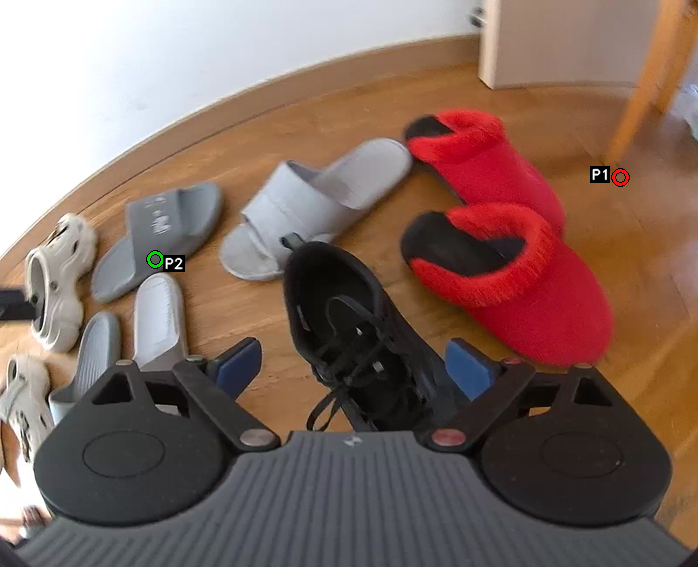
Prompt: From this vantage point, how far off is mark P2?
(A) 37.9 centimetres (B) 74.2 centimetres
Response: A

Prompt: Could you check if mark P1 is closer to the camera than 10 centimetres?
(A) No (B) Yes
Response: A

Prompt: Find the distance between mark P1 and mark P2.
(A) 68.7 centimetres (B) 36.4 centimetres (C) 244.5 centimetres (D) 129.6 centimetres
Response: A

